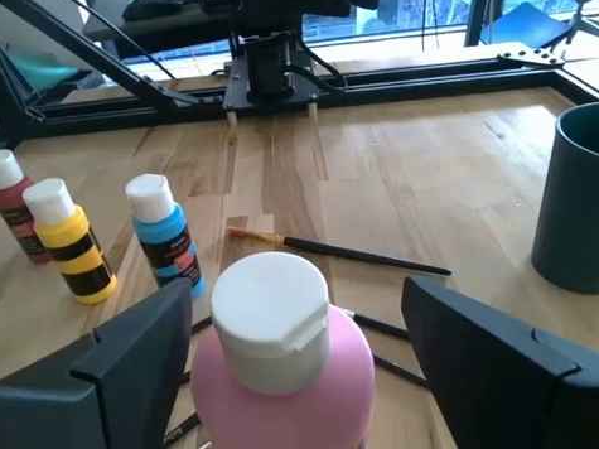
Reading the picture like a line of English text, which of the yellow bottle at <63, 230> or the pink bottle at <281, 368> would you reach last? the pink bottle
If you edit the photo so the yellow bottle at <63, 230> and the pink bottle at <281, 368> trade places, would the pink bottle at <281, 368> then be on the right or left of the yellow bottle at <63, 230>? left
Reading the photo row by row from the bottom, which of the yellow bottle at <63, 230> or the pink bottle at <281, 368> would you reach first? the pink bottle
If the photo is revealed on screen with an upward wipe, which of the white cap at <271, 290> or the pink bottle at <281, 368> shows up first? the pink bottle
